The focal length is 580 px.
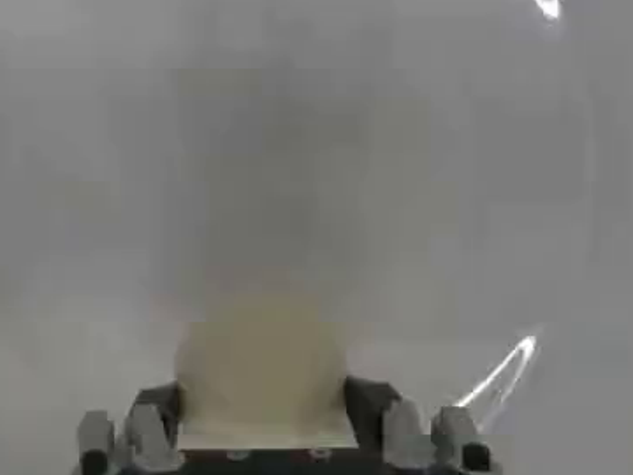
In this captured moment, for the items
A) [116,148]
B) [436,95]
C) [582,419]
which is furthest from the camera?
[582,419]

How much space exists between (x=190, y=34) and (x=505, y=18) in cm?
14.1

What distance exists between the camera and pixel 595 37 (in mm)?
299

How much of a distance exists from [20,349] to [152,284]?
0.06 metres

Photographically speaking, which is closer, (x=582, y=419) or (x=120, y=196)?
(x=120, y=196)

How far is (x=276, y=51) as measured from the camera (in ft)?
0.80

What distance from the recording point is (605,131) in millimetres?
304

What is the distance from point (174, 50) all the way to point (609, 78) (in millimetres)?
212

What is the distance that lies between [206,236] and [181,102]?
56mm

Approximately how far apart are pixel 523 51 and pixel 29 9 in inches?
8.38

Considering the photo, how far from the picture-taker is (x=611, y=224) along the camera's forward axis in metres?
0.31

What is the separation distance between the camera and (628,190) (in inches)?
12.33

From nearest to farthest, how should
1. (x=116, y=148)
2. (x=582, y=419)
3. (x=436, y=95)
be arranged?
(x=116, y=148)
(x=436, y=95)
(x=582, y=419)

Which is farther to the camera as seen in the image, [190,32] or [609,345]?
[609,345]

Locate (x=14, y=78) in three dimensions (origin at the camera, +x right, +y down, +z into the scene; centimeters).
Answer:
(-11.6, -6.1, 20.9)

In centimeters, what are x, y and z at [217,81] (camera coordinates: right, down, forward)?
(-4.2, -6.4, 23.7)

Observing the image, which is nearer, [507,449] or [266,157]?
[266,157]

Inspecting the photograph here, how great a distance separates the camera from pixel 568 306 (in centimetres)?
30.7

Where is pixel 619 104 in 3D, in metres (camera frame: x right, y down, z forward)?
(0.148, -0.065, 0.307)

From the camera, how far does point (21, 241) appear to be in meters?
0.21

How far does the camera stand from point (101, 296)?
22.9 cm

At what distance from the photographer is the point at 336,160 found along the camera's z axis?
257mm

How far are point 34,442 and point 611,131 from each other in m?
0.31
